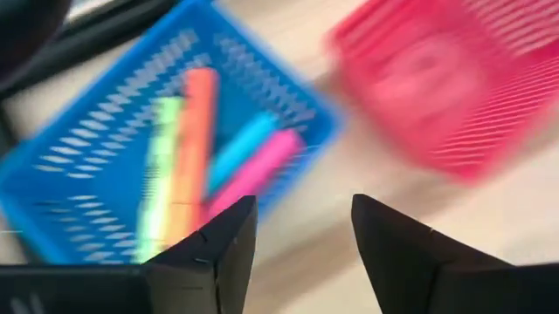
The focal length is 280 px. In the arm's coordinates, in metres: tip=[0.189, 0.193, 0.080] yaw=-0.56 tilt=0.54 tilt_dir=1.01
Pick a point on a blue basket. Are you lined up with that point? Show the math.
Blue basket: pixel (72, 171)
Where the gripper would land: (296, 212)
Error right in the image ≈ -0.142 m
Error up in the image ≈ 0.024 m
Image right, in the arm's axes = (cos(yaw), sin(yaw)) = (cos(-0.56), sin(-0.56)) = (0.847, -0.531)
Image up, in the arm's axes = (-sin(yaw), cos(yaw)) = (0.531, 0.847)
Move = error right * image right + error up * image up = -0.142 * (0.847, -0.531) + 0.024 * (0.531, 0.847) = (-0.108, 0.096) m
Target = tip + move = (0.189, 0.193) + (-0.108, 0.096) = (0.081, 0.289) m
Length of the move = sqrt((-0.108)^2 + 0.096^2) = 0.144 m
Lined up (within 0.02 m)? 0.144 >= 0.02, so no
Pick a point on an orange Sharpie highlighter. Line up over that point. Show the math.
Orange Sharpie highlighter: pixel (195, 136)
Where the gripper would land: (296, 212)
Error right in the image ≈ -0.064 m
Error up in the image ≈ 0.045 m
Image right, in the arm's axes = (cos(yaw), sin(yaw)) = (cos(-0.56), sin(-0.56)) = (0.847, -0.531)
Image up, in the arm's axes = (-sin(yaw), cos(yaw)) = (0.531, 0.847)
Move = error right * image right + error up * image up = -0.064 * (0.847, -0.531) + 0.045 * (0.531, 0.847) = (-0.030, 0.072) m
Target = tip + move = (0.189, 0.193) + (-0.030, 0.072) = (0.159, 0.265) m
Length of the move = sqrt((-0.030)^2 + 0.072^2) = 0.078 m
Lined up before the move (within 0.02 m)? 0.078 >= 0.02, so no
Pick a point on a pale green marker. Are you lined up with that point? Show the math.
Pale green marker: pixel (162, 148)
Where the gripper would land: (296, 212)
Error right in the image ≈ -0.084 m
Error up in the image ≈ 0.037 m
Image right, in the arm's axes = (cos(yaw), sin(yaw)) = (cos(-0.56), sin(-0.56)) = (0.847, -0.531)
Image up, in the arm's axes = (-sin(yaw), cos(yaw)) = (0.531, 0.847)
Move = error right * image right + error up * image up = -0.084 * (0.847, -0.531) + 0.037 * (0.531, 0.847) = (-0.052, 0.076) m
Target = tip + move = (0.189, 0.193) + (-0.052, 0.076) = (0.137, 0.269) m
Length of the move = sqrt((-0.052)^2 + 0.076^2) = 0.092 m
Lined up (within 0.02 m)? 0.092 >= 0.02, so no
